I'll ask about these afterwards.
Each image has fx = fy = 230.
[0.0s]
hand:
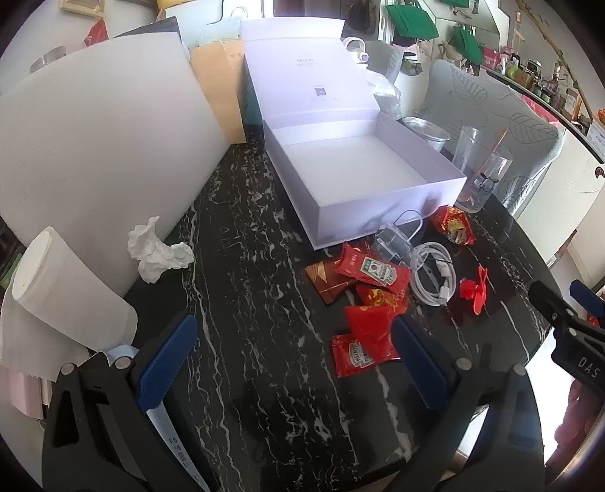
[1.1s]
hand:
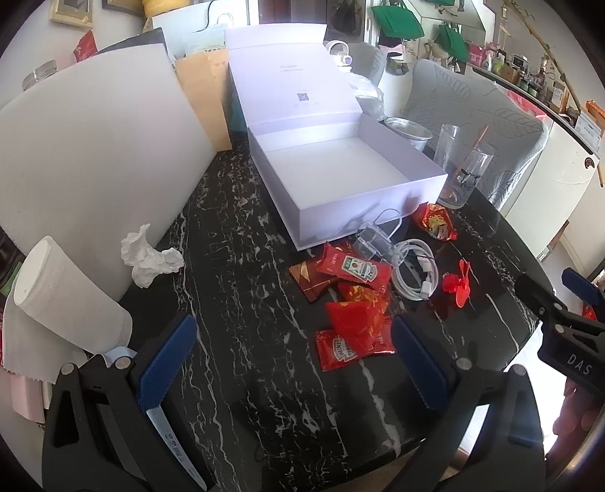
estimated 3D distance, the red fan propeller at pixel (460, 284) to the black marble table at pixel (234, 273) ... 24 cm
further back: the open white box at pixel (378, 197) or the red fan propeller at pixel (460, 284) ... The open white box
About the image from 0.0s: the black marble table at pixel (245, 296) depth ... 21 cm
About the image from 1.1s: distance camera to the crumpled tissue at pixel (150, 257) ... 21 cm
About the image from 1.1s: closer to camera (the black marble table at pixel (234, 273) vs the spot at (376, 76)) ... The black marble table at pixel (234, 273)
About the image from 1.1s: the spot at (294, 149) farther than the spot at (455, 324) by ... 20 cm
